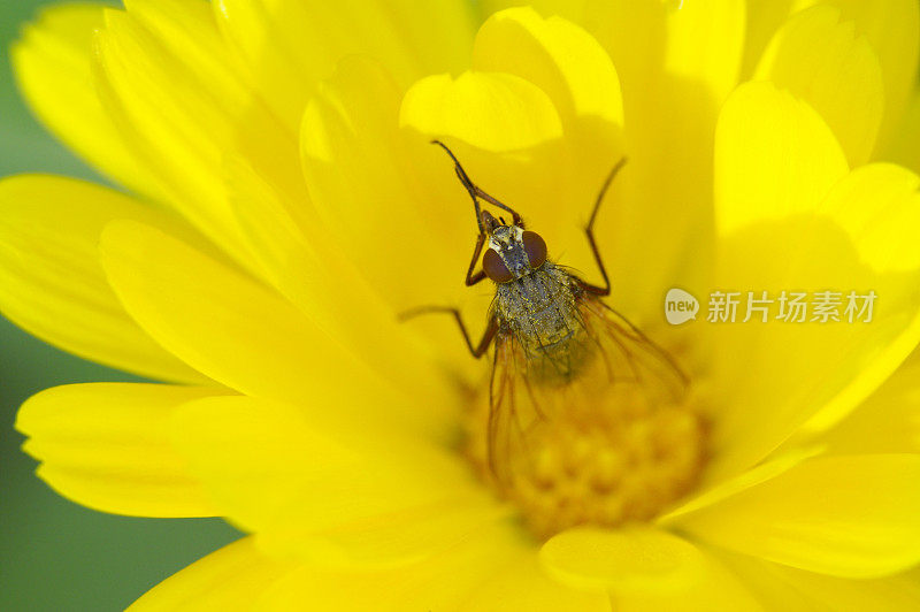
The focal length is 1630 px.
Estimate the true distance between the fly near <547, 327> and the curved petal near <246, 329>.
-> 14 millimetres
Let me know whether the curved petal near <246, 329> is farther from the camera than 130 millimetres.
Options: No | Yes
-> No
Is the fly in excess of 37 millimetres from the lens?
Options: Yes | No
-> Yes
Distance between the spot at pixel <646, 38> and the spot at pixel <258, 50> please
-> 14 millimetres
